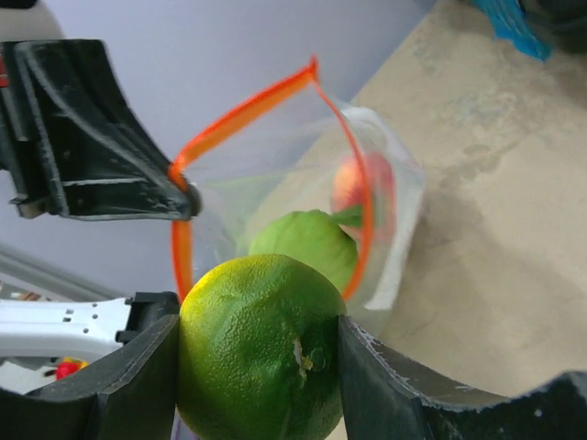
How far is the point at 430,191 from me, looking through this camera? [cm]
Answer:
40.4 cm.
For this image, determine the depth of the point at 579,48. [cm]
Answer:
24.1 cm.
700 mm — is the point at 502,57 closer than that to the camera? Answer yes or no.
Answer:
Yes.
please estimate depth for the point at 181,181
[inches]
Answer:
8.8 in.
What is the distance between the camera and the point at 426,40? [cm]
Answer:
53.9 cm.
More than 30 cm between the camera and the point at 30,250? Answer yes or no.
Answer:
Yes.
